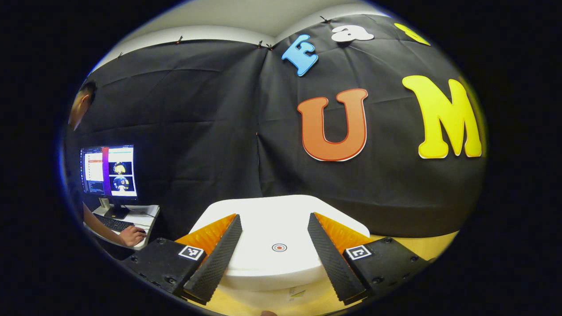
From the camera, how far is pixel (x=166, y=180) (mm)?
Roughly 630 mm from the viewpoint.
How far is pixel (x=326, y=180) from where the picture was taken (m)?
Roughly 0.506 m.
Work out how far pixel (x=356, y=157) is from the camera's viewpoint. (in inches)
That's 16.5 in.
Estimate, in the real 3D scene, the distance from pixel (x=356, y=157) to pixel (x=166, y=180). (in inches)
37.6 in
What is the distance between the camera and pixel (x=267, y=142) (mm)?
Roughly 756 mm.
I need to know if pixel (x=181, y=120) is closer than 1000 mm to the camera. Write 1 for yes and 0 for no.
1
